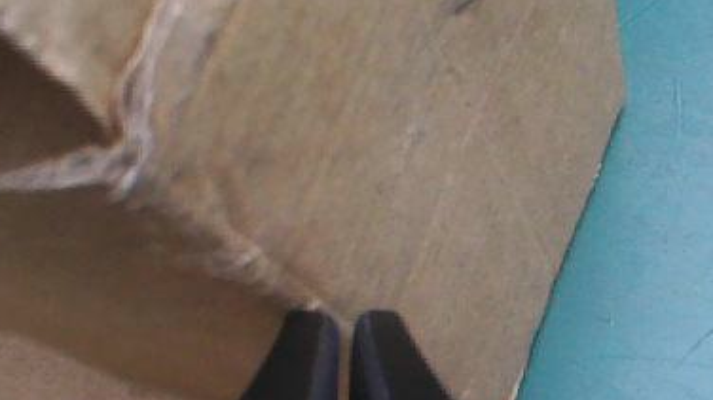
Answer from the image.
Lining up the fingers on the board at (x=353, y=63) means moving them 1 mm right and 40 mm up.
